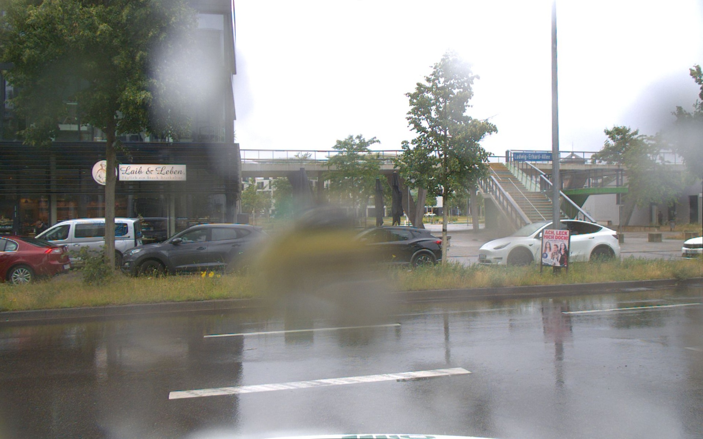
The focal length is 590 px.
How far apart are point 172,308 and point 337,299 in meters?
3.25

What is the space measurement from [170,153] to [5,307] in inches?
679

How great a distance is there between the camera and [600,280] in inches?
557

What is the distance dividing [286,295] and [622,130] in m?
76.0

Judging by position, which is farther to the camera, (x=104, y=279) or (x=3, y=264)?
(x=3, y=264)

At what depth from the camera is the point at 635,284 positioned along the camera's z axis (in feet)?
46.4

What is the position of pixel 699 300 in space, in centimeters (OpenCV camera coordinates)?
(836, 198, 1445)

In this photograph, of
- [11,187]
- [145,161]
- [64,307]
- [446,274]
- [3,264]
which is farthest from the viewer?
[11,187]

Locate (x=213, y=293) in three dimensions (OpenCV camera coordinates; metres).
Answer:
(-2.97, 1.53, 12.19)

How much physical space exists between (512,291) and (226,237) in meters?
8.39

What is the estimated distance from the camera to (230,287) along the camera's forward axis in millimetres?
12812

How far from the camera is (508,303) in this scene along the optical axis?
13.2 metres

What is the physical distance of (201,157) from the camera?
27915 millimetres

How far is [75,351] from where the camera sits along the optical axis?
1376 centimetres

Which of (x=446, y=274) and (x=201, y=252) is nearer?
(x=446, y=274)

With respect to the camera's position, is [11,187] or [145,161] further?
[11,187]

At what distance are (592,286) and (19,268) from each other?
49.0 feet

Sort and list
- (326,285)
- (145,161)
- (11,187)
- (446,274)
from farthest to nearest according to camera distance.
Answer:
(11,187)
(145,161)
(446,274)
(326,285)

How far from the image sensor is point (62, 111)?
12507 millimetres

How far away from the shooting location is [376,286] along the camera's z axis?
1282cm

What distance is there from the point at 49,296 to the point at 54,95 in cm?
412

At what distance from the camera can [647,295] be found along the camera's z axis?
1479 centimetres

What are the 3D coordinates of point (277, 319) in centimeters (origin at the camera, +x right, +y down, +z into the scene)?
(-164, 203, 1217)
